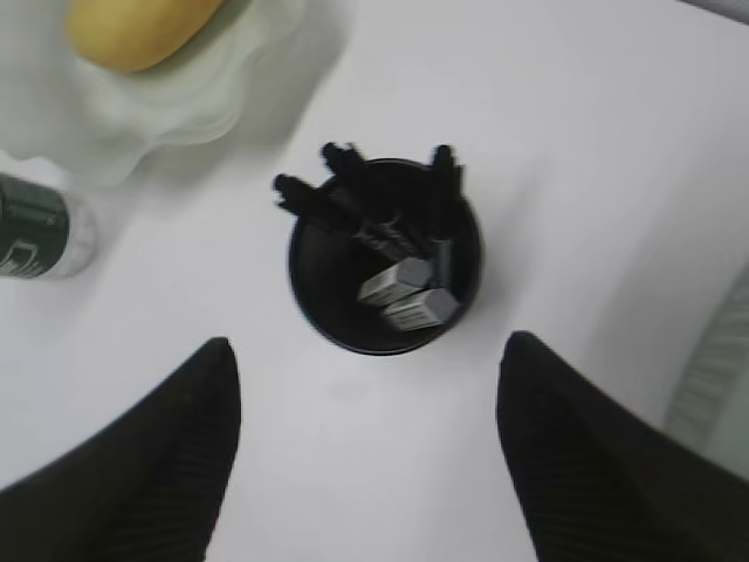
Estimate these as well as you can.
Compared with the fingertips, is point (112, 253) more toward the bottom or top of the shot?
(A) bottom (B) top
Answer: B
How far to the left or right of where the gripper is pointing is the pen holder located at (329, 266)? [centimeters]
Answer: 1.8 centimeters left
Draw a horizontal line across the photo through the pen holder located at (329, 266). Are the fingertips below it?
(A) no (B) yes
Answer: B
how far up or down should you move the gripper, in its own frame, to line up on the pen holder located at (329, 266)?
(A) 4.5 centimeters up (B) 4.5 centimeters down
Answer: B
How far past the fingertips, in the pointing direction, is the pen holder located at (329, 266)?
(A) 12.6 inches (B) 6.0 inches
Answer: B
